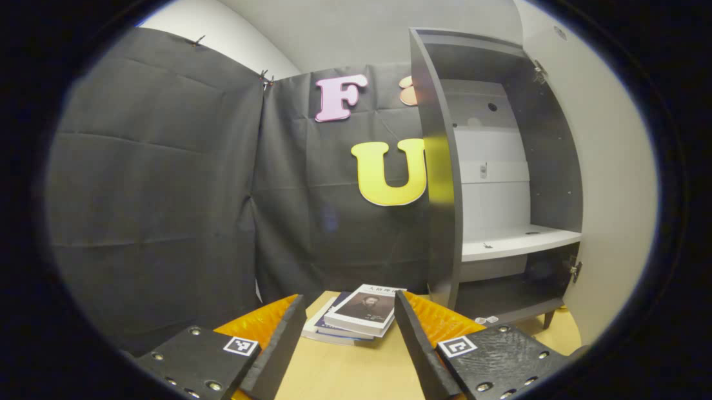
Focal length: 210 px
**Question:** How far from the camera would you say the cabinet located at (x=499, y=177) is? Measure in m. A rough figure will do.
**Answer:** 0.59 meters.

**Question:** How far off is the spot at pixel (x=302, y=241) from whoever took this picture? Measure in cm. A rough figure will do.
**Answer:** Close to 95 centimeters.

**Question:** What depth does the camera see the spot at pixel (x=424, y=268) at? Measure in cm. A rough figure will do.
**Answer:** Looks like 83 centimeters.

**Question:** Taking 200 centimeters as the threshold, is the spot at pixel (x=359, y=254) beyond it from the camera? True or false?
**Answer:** false

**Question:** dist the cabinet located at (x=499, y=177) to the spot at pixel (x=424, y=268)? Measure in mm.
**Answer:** 530 millimeters or so.

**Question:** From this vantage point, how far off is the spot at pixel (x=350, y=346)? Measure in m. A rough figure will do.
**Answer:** Estimated at 0.47 meters.

